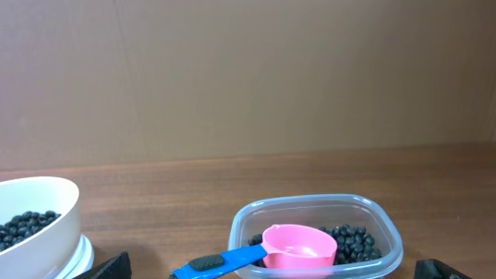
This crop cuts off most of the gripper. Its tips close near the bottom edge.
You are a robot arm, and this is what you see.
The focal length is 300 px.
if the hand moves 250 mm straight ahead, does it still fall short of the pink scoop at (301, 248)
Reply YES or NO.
NO
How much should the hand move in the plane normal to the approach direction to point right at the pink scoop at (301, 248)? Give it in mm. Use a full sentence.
In the end effector's frame, pointing the fingers straight at the pink scoop at (301, 248) calls for a shift of 25 mm to the right and 140 mm down.
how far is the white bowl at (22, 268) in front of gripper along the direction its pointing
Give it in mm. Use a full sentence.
Measured along the approach axis, the fingertips are short of the white bowl at (22, 268) by 121 mm.
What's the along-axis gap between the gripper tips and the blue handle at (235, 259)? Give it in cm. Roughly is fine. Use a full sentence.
Counting only the direction the gripper points, the blue handle at (235, 259) is ahead of the jaw tips by 12 cm.
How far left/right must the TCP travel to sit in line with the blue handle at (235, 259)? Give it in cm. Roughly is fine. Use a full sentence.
Measured left/right from the fingertips, the blue handle at (235, 259) sits 3 cm to the left.
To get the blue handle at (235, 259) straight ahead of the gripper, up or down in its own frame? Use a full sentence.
To aim directly at the blue handle at (235, 259), the end effector must shift, in its own frame, down.
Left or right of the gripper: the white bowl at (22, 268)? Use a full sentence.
In this image, the white bowl at (22, 268) sits on the gripper's left.
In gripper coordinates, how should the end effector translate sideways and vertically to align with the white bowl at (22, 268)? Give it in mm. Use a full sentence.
To line the gripper up with the white bowl at (22, 268) in its own frame, it should move 219 mm to the left and 117 mm down.
